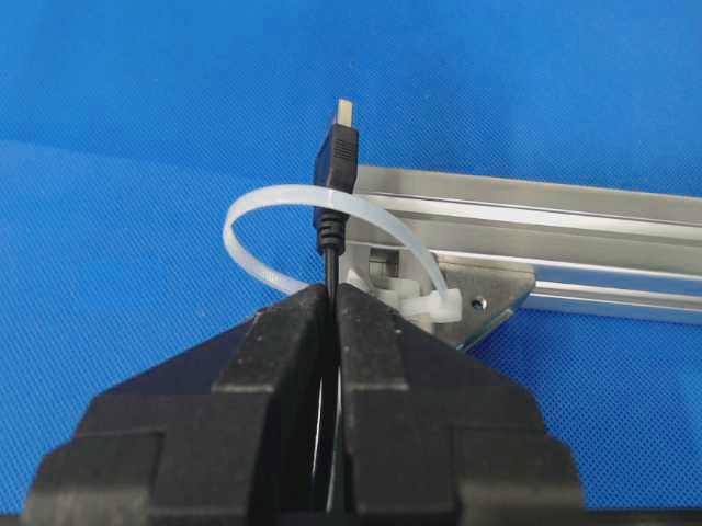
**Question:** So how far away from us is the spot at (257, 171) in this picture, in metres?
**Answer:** Roughly 0.247 m from the viewpoint.

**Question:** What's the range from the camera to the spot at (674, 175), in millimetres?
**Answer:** About 260 mm.

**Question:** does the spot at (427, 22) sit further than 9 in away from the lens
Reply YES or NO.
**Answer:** YES.

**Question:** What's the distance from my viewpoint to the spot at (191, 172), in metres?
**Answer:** I'd estimate 0.244 m.

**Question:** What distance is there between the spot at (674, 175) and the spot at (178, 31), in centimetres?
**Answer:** 19.7 cm or so.

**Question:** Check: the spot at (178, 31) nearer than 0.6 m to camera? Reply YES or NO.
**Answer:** YES.

